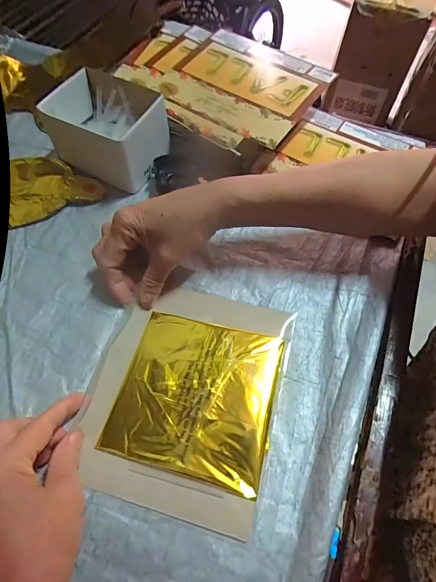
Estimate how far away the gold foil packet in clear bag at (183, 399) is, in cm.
31.9
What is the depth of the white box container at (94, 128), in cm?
42.9
